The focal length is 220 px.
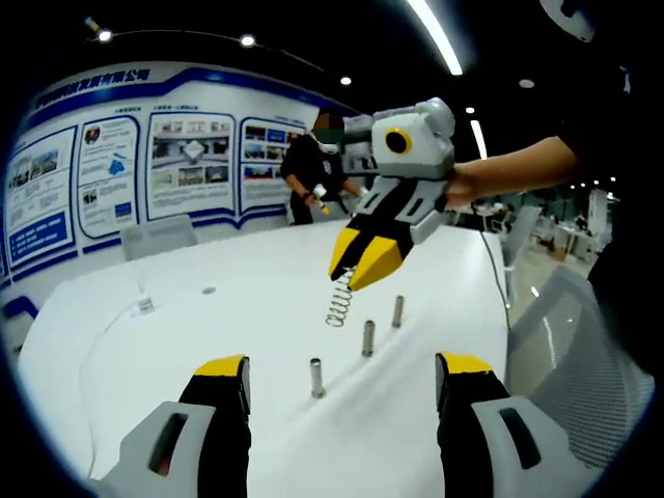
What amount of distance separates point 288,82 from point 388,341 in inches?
121.98

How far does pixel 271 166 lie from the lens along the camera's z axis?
235.2 centimetres

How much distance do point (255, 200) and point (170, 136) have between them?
122.8 centimetres

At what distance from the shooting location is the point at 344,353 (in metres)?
0.299

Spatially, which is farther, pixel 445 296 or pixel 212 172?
pixel 212 172

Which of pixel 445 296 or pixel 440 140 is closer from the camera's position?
pixel 440 140

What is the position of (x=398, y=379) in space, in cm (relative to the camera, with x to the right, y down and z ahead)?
(7.8, 16.2, 24.4)

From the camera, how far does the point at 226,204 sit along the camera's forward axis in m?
2.052

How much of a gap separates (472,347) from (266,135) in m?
2.656

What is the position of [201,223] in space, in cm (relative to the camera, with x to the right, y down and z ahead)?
(-136.1, -30.5, 187.7)

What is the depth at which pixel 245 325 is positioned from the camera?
352 mm

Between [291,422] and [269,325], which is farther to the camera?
[269,325]

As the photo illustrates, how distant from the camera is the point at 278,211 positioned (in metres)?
2.584

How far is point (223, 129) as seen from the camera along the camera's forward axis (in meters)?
1.778

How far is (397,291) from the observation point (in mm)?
500

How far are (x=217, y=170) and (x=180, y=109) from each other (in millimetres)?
808

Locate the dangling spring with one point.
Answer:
[339,301]

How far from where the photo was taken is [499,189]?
215 mm
